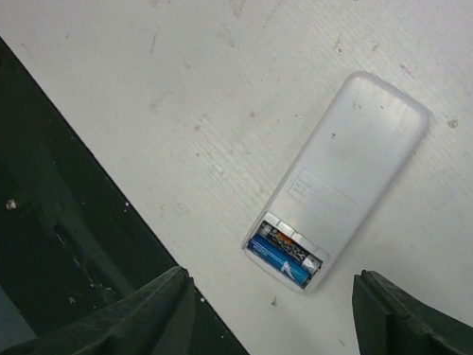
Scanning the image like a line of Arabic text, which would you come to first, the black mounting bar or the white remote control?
the white remote control
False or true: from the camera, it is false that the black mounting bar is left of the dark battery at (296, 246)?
false
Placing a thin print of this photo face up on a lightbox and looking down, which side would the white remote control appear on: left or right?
right
